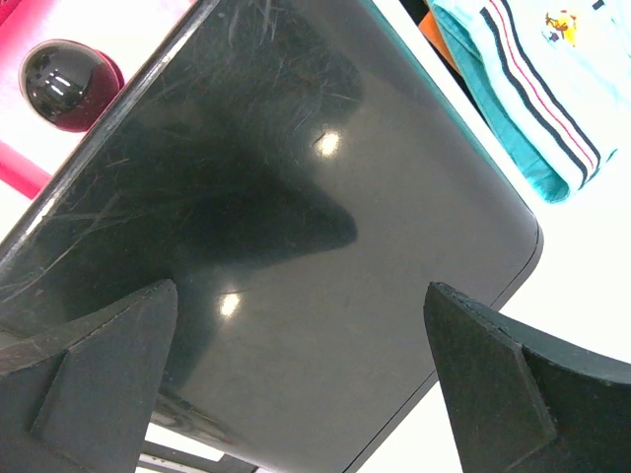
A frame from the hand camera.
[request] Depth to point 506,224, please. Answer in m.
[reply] 0.200
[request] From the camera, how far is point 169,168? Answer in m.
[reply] 0.137
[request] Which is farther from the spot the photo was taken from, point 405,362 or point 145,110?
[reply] point 405,362
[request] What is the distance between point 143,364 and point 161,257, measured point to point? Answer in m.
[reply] 0.041
